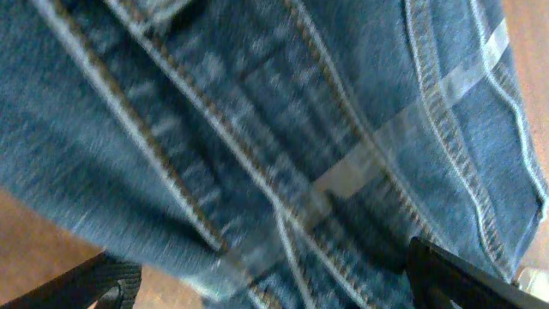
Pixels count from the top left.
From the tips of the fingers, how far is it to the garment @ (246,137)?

0.042 metres

